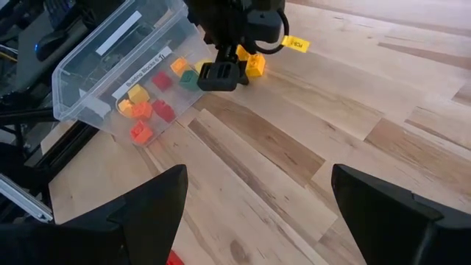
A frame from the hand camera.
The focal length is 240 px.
To tow the small yellow cube at 137,95 toward the nearer side edge of the picture, do you pull it right?
no
Compared with the left side of the image, does the right side show less or more of the yellow block at 125,105?
less
If the gripper is at the image centre, which way, left or right, must it move in the image to get away from the yellow block at 125,105?
right
Hand placement for shoving the red block at 164,110 away from the gripper: left or right side of it, from the camera's view?
right
If arms enter from the left and right edges of the photo and the nearer arm always does the grasp, should the right arm take the red block at 164,110?
no
